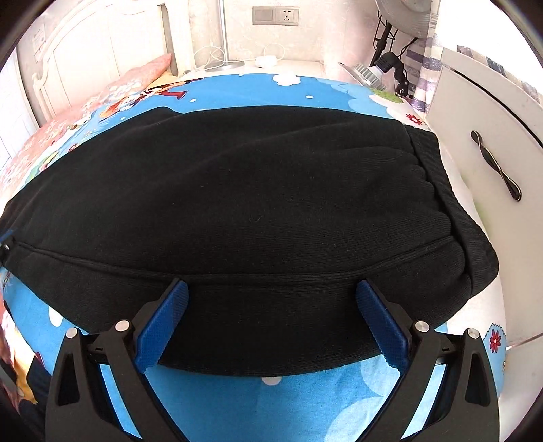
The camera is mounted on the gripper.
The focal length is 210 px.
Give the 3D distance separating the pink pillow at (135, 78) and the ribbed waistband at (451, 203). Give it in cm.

90.4

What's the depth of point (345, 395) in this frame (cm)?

8.9

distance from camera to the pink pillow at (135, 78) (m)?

0.488

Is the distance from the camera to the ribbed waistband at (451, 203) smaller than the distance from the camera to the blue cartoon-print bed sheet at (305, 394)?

No

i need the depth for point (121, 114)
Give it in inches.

13.0

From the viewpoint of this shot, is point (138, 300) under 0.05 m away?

No

